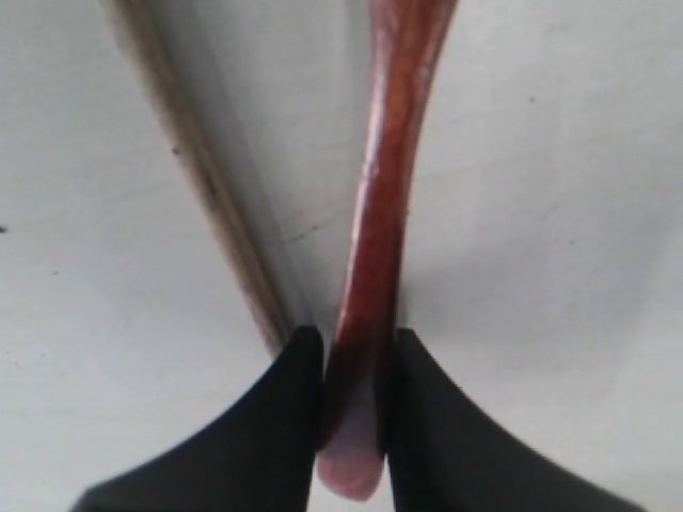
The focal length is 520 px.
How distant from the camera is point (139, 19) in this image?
0.08m

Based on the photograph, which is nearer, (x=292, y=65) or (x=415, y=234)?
(x=292, y=65)

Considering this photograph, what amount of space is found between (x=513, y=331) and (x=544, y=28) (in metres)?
0.07

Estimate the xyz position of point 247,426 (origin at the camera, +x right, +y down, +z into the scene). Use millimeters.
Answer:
(-13, 27, 75)

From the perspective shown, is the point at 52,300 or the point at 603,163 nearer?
the point at 603,163

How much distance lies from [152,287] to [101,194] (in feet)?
0.09

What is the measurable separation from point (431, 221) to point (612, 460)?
122mm

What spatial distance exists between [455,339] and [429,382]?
1.62 inches

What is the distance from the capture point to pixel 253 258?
112 mm

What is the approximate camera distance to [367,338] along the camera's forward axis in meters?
0.11

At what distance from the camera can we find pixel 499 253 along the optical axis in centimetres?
11.1

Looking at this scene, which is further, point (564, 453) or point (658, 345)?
point (564, 453)

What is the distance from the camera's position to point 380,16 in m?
0.08

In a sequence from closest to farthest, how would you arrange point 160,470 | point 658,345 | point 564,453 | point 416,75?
point 160,470 → point 416,75 → point 658,345 → point 564,453

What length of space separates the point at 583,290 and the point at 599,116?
0.146ft

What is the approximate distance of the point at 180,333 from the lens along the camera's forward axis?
0.13 meters

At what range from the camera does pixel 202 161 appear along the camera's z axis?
0.10 m

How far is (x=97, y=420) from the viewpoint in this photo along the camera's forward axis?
0.15 m

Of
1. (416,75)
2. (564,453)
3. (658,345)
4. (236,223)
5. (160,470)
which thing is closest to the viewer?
(160,470)

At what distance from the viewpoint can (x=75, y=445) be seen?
16.3 cm

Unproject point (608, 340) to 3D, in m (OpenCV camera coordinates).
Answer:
(0.066, 0.026, 0.130)

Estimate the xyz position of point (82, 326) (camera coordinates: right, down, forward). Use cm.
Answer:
(-6.2, 2.2, 12.6)

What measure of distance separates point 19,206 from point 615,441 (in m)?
0.17
